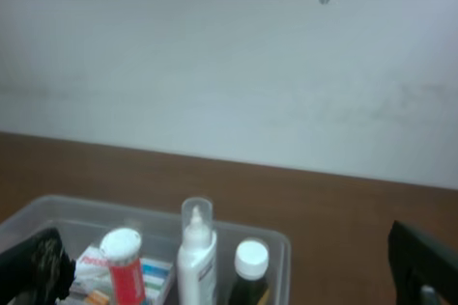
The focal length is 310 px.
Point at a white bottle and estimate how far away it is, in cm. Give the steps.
Location: (198, 248)
Edge pixels: (179, 251), (215, 251)
Span in pixels = 215 − 179 = 36 px
Physical span ≈ 3.6 cm
Distance from the camera = focal length × physical span / span in pixels = 310 × 3.6 / 36 = 31.0 cm
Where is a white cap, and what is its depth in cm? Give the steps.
Location: (251, 251)
Edge pixels: (235, 260), (268, 260)
Span in pixels = 268 − 235 = 33 px
Physical span ≈ 3.0 cm
Distance from the camera = focal length × physical span / span in pixels = 310 × 3.0 / 33 = 28.2 cm
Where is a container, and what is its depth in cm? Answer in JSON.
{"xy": [84, 218], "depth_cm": 40.7}
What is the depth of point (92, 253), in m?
0.402
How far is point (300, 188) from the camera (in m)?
0.594
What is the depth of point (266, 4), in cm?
56.6
